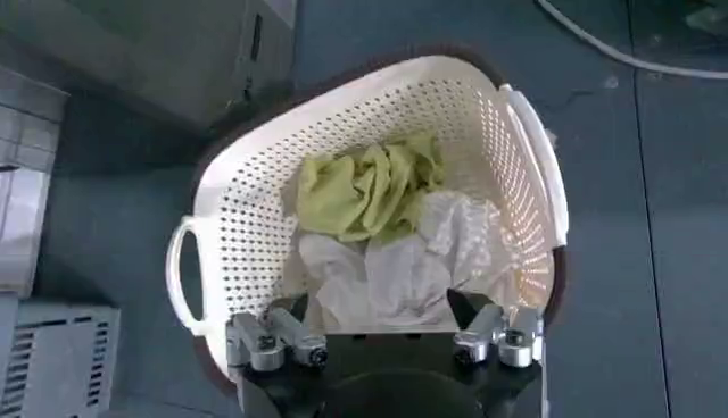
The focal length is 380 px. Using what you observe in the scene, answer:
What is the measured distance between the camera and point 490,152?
388 millimetres

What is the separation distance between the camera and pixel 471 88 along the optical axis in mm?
338

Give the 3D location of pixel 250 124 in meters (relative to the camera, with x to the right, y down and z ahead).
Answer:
(-0.120, -0.094, 0.393)

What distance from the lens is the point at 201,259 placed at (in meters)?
0.410

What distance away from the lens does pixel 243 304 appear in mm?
436

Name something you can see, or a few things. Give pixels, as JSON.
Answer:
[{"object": "basket", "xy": [233, 215]}]

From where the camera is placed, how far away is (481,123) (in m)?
0.369

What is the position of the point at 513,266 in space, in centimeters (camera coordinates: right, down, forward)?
(15.4, 5.5, 39.0)

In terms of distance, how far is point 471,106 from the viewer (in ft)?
1.186

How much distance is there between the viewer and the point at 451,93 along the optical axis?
1.183ft

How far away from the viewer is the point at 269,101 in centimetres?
58.8
